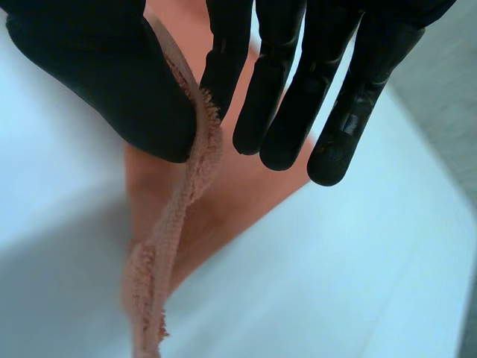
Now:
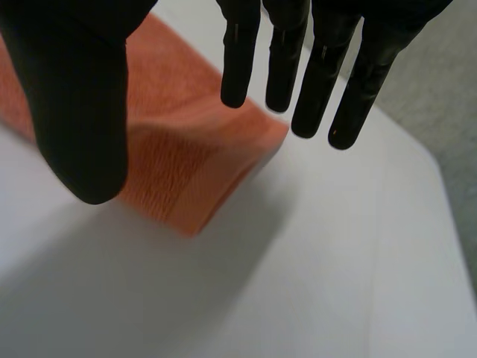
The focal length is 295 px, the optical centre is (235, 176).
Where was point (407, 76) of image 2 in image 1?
[470, 152]
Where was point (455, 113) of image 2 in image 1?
out of view
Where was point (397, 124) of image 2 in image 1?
[447, 190]
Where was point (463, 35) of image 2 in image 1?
out of view
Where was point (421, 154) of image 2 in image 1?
[459, 226]
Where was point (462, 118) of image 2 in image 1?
out of view
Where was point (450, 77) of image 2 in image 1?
out of view
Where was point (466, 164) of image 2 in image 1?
out of view
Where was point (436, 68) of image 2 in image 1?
out of view
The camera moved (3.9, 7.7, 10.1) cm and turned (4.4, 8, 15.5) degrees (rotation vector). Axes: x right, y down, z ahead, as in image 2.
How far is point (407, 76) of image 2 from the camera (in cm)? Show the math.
Same point in image 1: (470, 152)
Lens distortion: small
Corrected for the turn = (470, 152) rotated by (-4.4, -8, -15.5) degrees = (397, 125)
Parallax in y = 125 - 76 = 49 px
Pixels from centre = 125 - 176 = -51 px
Depth = (focal length · move down - pixels from centre · move ahead) / parallax = (295 · 7.7 - (-51) · 10.1) / 49 = (2271.5 - (-515.1)) / 49 = 2786.6 / 49 = 56.9 cm
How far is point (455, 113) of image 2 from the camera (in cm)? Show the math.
Same point in image 1: out of view, so can't triangulate
Estimated depth ≈ 56.1 cm
